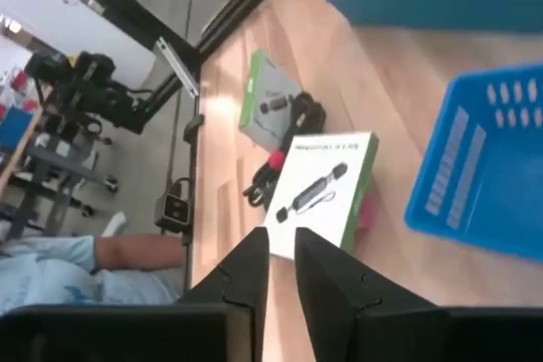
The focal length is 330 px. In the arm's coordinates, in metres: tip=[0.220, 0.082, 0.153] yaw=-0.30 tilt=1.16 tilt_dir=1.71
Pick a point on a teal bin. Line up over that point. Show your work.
Teal bin: at (476, 15)
Where the gripper would land: (455, 323)
Gap right in the image ≈ 0.098 m
Gap up in the image ≈ 0.221 m
Image right, in the arm's axes = (cos(yaw), sin(yaw)) = (cos(-0.30), sin(-0.30)) = (0.955, -0.296)
Image up, in the arm's axes = (-sin(yaw), cos(yaw)) = (0.296, 0.955)
Move = gap right × image right + gap up × image up = 0.098 × (0.955, -0.296) + 0.221 × (0.296, 0.955) = (0.159, 0.182) m
New position = tip + move = (0.220, 0.082) + (0.159, 0.182) = (0.379, 0.264) m
Length of the move = √(0.159² + 0.182²) = 0.242 m
Lined up before the move (within 0.02 m)? 0.242 ≥ 0.02, so no
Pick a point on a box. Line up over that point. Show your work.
Box: at (324, 180)
Where the gripper would land: (455, 323)
Gap right in the image ≈ -0.050 m
Gap up in the image ≈ 0.114 m
Image right, in the arm's axes = (cos(yaw), sin(yaw)) = (cos(-0.30), sin(-0.30)) = (0.955, -0.296)
Image up, in the arm's axes = (-sin(yaw), cos(yaw)) = (0.296, 0.955)
Move = gap right × image right + gap up × image up = -0.050 × (0.955, -0.296) + 0.114 × (0.296, 0.955) = (-0.014, 0.124) m
New position = tip + move = (0.220, 0.082) + (-0.014, 0.124) = (0.206, 0.206) m
Length of the move = √((-0.014)² + 0.124²) = 0.125 m
Lined up before the move (within 0.02 m)? 0.125 ≥ 0.02, so no
